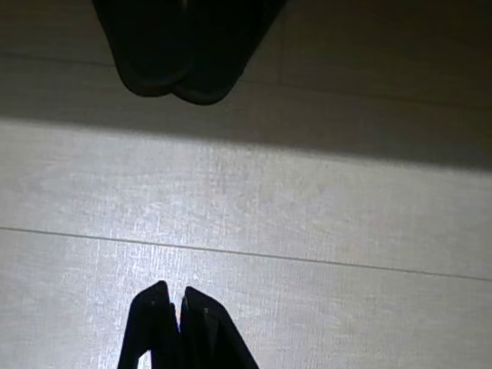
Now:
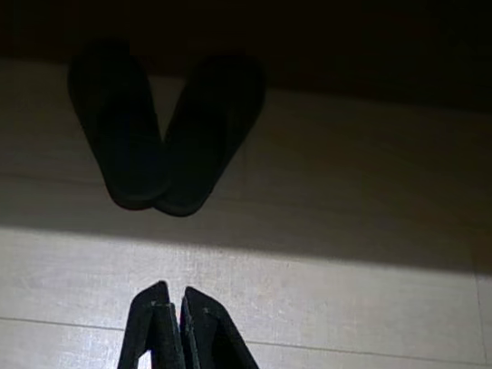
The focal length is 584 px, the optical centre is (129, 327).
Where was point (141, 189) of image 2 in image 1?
[157, 73]
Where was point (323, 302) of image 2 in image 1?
[364, 210]
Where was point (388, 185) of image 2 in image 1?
[453, 66]
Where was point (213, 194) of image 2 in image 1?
[243, 77]
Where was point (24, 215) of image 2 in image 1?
[19, 103]
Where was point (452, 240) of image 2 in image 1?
out of view
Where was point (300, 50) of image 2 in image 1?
out of view
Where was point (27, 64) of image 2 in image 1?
out of view
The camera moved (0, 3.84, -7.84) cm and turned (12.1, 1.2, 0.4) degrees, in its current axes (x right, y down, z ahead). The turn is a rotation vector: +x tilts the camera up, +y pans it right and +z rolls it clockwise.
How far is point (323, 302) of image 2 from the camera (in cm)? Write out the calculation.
In image 1: (364, 210)
Lens distortion: small
Corrected for the turn = (364, 210) rotated by (-12.1, -1.2, -0.4) degrees = (345, 334)
Disparity in y = 334 - 302 = 32 px
Pixels from centre = 334 - 327 = 7 px
Depth = (focal length * move down - pixels from centre * move ahead) / disparity = (584 * 3.84 - 7 * (-7.84)) / 32 = (2242.56 - (-54.88)) / 32 = 2297.44 / 32 = 71.8 cm
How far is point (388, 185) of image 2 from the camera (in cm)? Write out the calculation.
In image 1: (453, 66)
Lens distortion: too large to triangulate
Estimated depth: about 78.2 cm
